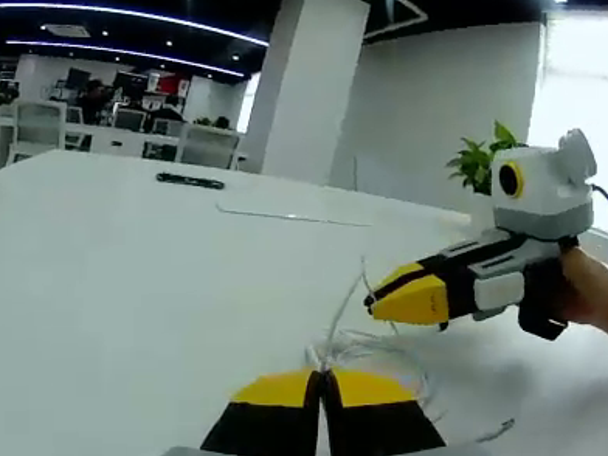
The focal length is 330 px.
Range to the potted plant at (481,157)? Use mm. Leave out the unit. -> 895
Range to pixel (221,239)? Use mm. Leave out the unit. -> 348
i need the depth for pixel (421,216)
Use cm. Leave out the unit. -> 100.4
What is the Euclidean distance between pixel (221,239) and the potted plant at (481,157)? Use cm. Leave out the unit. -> 87.3
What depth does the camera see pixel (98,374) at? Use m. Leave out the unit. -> 0.117
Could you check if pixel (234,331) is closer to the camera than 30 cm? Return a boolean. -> true
